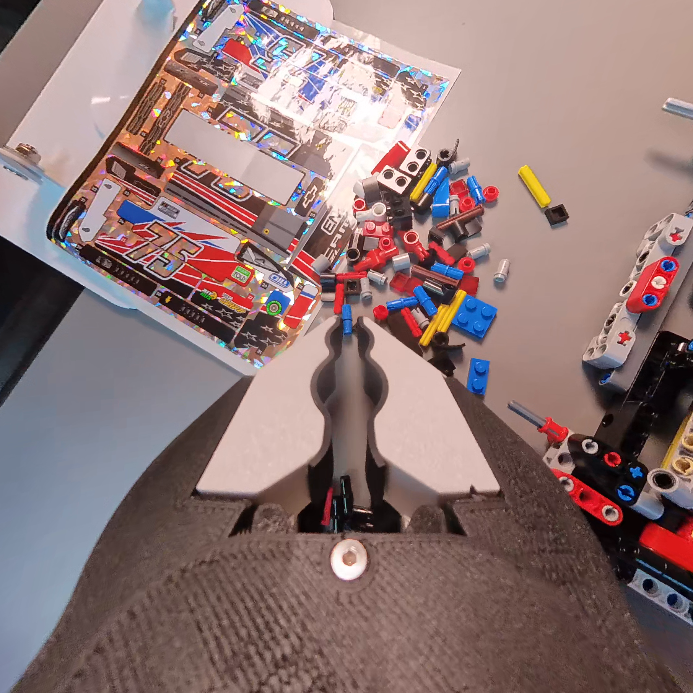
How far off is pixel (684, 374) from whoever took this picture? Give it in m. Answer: 0.120 metres
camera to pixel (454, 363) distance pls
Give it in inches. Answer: 5.8 inches
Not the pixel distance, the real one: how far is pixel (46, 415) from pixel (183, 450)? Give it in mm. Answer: 168 millimetres
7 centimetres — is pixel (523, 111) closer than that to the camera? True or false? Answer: false
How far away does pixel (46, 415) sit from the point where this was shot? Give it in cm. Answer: 17.7 centimetres
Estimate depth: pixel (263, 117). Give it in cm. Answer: 18.0 centimetres
